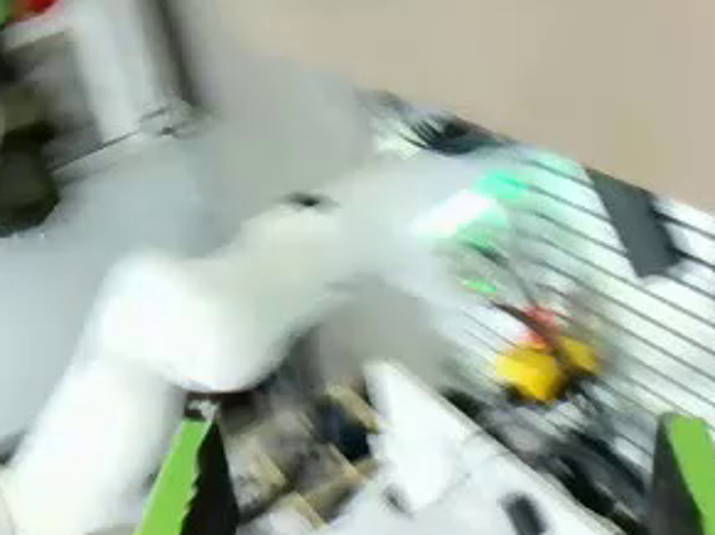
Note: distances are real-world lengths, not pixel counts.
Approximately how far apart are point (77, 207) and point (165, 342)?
4.169 meters

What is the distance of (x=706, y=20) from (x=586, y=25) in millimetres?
95

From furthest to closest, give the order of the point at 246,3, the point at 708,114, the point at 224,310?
the point at 246,3
the point at 224,310
the point at 708,114

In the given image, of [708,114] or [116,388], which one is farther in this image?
[116,388]

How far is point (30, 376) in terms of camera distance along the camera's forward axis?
4.958m

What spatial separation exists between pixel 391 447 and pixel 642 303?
0.651m

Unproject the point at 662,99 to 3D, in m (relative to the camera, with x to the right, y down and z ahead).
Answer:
(0.175, -0.096, 0.485)

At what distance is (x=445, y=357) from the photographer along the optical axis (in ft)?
4.008

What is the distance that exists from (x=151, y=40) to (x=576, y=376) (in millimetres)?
4097

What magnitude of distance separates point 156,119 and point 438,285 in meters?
4.105

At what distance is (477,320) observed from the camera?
3.400 feet

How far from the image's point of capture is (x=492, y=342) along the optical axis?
3.379 ft

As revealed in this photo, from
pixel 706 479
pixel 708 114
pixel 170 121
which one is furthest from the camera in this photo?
pixel 170 121

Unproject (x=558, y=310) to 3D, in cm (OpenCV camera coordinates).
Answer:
(21.6, 4.8, 94.1)

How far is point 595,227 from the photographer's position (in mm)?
828

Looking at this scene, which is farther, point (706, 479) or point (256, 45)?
point (256, 45)

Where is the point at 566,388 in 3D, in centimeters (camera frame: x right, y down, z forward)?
(21.9, 13.0, 91.9)

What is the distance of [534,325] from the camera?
908 millimetres

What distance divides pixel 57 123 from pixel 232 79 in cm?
126.4

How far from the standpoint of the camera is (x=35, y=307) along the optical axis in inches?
190.68

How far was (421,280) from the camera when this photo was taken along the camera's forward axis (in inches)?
38.02

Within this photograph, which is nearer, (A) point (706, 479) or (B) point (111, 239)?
(A) point (706, 479)

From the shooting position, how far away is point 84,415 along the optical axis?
0.847 m
